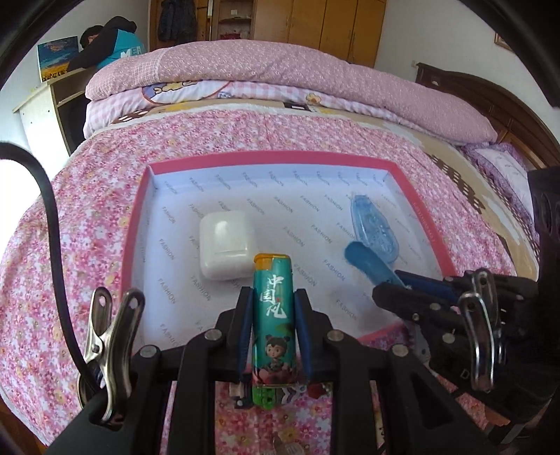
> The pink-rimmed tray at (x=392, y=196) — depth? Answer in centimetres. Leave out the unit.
23
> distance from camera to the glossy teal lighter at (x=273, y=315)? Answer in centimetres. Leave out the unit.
11
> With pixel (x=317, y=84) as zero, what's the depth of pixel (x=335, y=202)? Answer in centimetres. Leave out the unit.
-31
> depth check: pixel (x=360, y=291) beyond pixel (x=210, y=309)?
Yes
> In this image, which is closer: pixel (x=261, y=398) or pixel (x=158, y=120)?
pixel (x=261, y=398)
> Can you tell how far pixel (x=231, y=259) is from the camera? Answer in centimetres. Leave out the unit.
15
